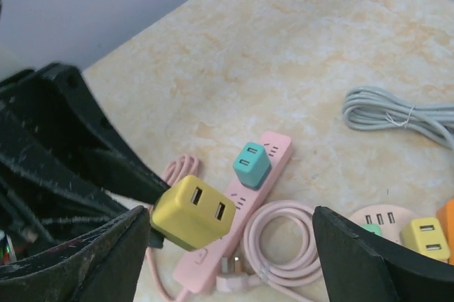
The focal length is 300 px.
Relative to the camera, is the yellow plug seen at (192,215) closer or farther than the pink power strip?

closer

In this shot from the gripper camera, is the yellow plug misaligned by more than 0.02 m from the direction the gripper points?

yes

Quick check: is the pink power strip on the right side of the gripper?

no

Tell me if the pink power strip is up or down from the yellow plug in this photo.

down

